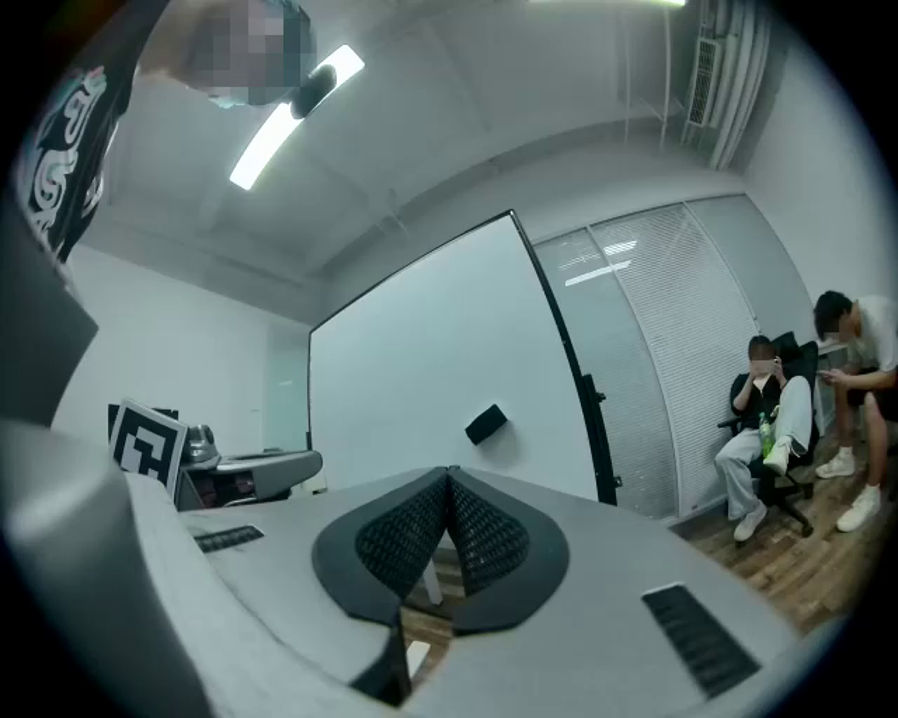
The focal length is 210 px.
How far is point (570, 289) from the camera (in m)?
1.507
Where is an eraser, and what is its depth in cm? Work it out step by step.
Position in the image: (487, 425)
Endpoints: (468, 439), (502, 411)
Apparent size = √((502 - 468)² + (439 - 411)²) = 44 px
True size ≈ 11.0 cm
Depth = focal length × true size / apparent size = 210 × 11.0 / 44 = 52.5 cm
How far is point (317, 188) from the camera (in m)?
1.610
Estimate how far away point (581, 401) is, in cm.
43.2
